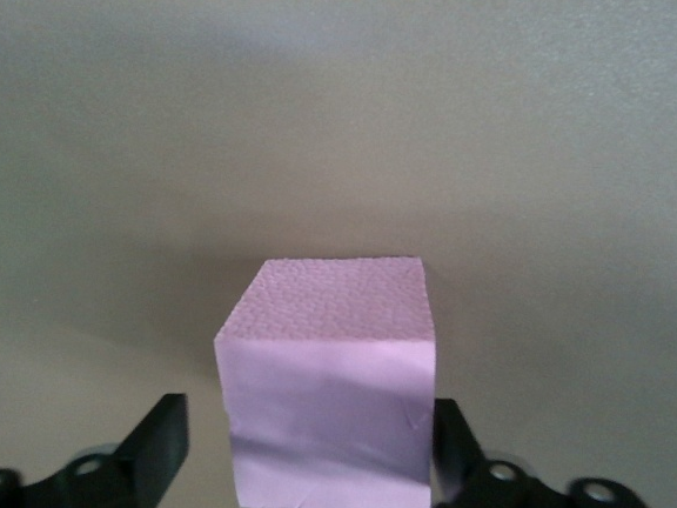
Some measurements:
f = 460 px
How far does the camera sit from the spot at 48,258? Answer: The depth is 18.4 centimetres.
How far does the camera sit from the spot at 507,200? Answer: The depth is 15.6 centimetres.
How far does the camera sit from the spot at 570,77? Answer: The depth is 13.9 centimetres.
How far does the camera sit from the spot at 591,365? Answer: The depth is 17.8 centimetres.
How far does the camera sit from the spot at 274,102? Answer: The depth is 15.1 centimetres.
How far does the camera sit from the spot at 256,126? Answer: The depth is 15.5 centimetres.
